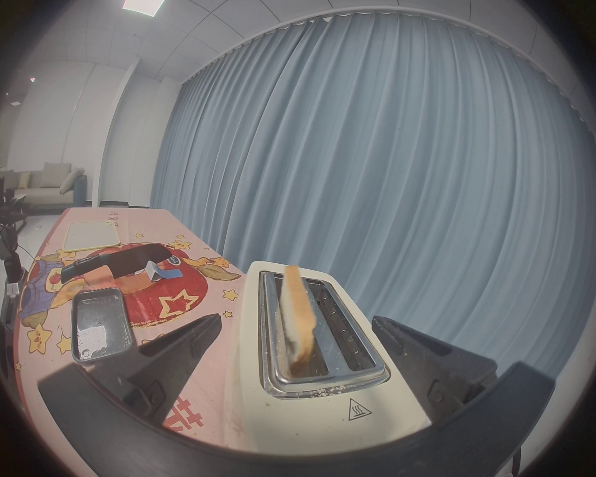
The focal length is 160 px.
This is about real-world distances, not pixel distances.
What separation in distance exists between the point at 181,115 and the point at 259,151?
2363 mm

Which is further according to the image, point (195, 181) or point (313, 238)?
point (195, 181)

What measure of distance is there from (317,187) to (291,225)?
275 millimetres

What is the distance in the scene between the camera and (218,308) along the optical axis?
0.301 meters

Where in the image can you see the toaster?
(248, 379)

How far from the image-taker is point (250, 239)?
110.2 cm

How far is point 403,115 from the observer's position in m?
0.647

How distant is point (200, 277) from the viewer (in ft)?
1.240

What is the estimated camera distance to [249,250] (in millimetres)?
1117

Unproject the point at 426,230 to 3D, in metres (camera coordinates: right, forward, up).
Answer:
(0.619, 0.652, 0.036)

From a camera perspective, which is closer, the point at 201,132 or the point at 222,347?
the point at 222,347

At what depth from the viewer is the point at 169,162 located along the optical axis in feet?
6.776

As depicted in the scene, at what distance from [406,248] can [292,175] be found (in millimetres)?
750

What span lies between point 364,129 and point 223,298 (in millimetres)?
1005

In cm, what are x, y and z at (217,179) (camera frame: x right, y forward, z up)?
(-72.2, 131.2, 52.1)

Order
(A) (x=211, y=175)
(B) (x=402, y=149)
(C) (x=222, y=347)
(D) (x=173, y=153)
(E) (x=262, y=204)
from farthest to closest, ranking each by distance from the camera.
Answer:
(D) (x=173, y=153)
(A) (x=211, y=175)
(E) (x=262, y=204)
(B) (x=402, y=149)
(C) (x=222, y=347)

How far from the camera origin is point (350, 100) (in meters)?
0.729

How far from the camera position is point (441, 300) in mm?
606
